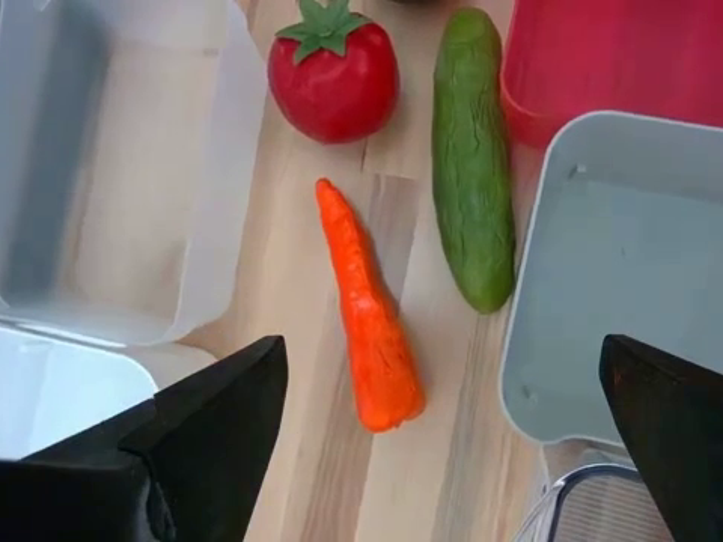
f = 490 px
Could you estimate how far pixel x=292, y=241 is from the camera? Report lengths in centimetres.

It's roughly 30.0 centimetres from the lens.

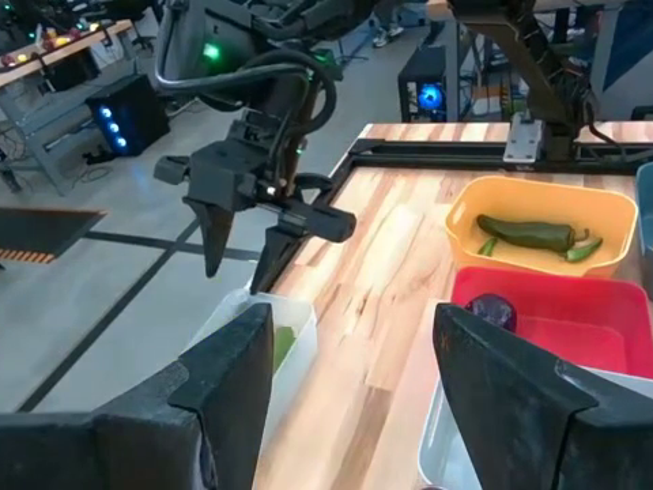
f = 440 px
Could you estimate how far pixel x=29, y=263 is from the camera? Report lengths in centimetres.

It's roughly 250.3 centimetres from the lens.

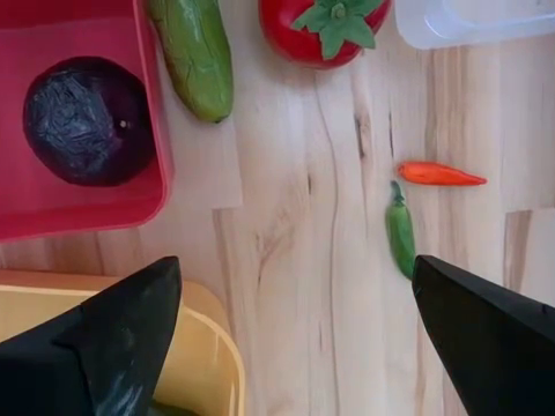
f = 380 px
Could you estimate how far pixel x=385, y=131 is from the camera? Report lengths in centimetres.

It's roughly 24.7 centimetres from the lens.

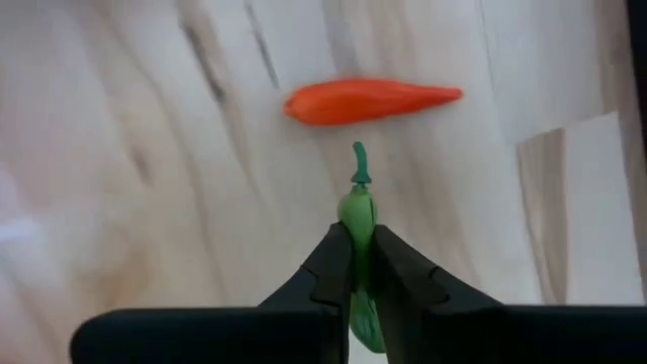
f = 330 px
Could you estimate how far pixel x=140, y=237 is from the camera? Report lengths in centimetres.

It's roughly 12.2 centimetres from the lens.

